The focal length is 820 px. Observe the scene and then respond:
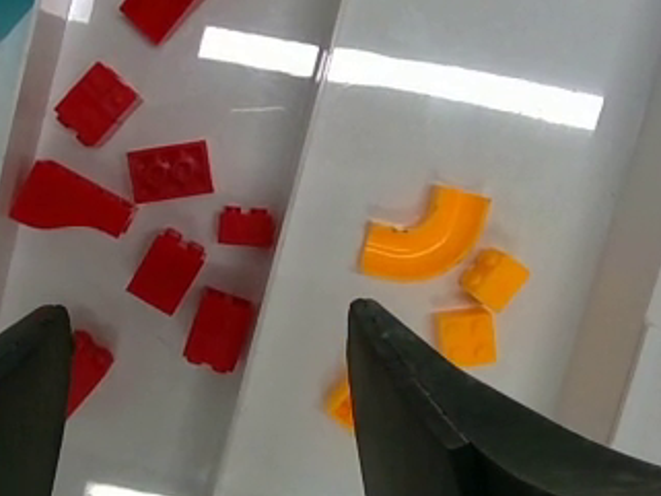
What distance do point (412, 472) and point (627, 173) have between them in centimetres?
18.7

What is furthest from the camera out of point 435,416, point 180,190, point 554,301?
point 554,301

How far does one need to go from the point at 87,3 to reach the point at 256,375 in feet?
0.41

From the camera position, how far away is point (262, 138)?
0.25 m

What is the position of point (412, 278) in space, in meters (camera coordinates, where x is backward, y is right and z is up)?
(-0.254, 0.024, -0.009)

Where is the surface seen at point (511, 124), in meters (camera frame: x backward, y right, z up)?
(-0.255, 0.055, 0.038)

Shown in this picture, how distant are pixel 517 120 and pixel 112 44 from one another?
12.6 cm

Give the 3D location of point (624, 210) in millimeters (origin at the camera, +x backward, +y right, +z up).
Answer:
(-256, 88, 11)

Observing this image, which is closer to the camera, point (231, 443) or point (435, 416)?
point (435, 416)

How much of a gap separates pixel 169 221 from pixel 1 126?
6.0 centimetres

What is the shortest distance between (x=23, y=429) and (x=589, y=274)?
0.20 metres

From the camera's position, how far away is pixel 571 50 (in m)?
0.25

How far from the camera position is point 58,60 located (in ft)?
0.78

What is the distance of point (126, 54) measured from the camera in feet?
0.79

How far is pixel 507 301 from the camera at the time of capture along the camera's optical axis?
249mm

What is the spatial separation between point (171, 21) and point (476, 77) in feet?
0.31

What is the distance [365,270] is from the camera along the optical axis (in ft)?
0.83

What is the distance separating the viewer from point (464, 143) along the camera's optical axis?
0.25m

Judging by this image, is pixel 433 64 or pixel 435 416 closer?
pixel 435 416

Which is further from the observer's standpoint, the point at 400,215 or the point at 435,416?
the point at 400,215

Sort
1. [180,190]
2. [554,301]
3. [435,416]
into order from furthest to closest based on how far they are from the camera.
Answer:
[554,301], [180,190], [435,416]

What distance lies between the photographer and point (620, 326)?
0.796 feet

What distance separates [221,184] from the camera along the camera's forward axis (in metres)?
0.25
